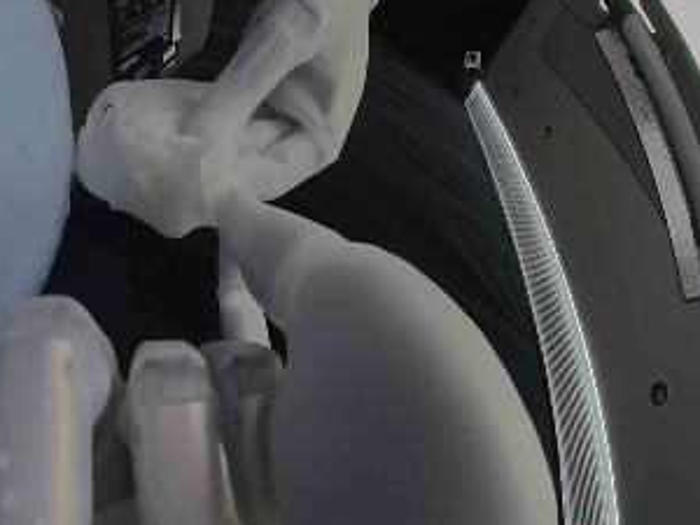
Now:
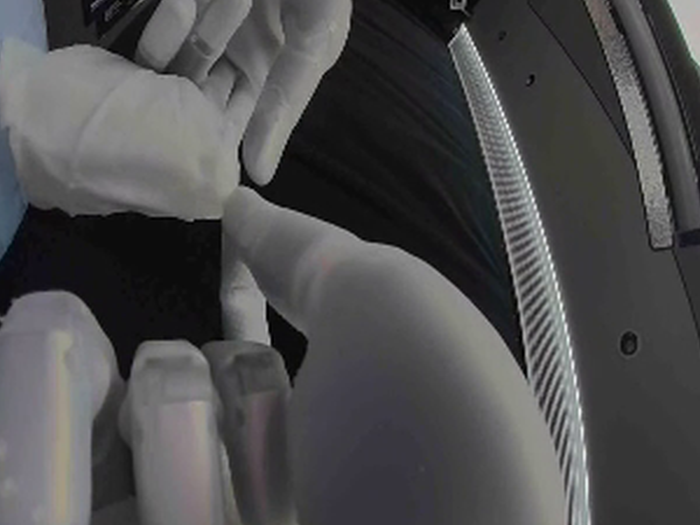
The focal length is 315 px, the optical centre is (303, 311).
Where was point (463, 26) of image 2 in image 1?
[478, 83]
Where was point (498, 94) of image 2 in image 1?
[515, 149]
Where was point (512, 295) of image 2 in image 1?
[537, 350]
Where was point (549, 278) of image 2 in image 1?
[575, 331]
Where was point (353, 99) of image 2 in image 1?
[375, 162]
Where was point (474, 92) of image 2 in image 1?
[492, 148]
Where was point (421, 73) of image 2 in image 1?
[440, 133]
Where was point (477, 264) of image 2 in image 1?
[502, 323]
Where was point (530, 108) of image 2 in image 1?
[548, 160]
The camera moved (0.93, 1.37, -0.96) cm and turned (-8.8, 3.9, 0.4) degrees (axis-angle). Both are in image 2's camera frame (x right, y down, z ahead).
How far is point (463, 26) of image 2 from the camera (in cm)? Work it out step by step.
Same point in image 1: (478, 83)
Lens distortion: too large to triangulate
Depth ≈ 222.2 cm
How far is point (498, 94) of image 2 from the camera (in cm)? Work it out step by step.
Same point in image 1: (515, 149)
Lens distortion: too large to triangulate
Depth ≈ 181.0 cm
